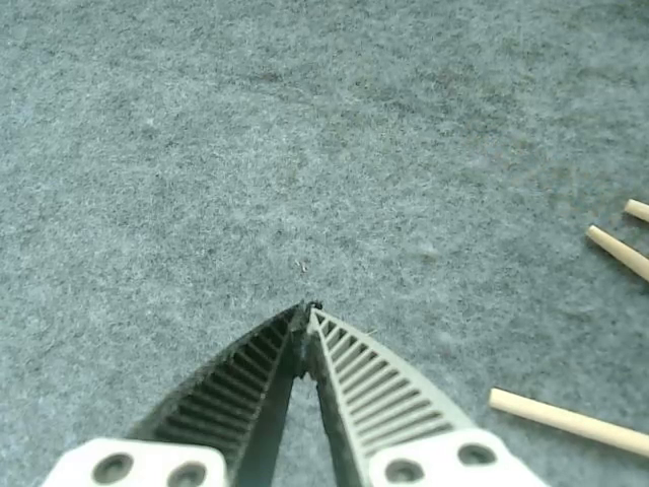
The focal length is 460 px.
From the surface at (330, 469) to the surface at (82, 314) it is 0.108 m.
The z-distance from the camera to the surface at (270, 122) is 0.194 m.
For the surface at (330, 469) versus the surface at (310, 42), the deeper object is the surface at (310, 42).
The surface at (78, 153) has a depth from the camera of 0.203 m.
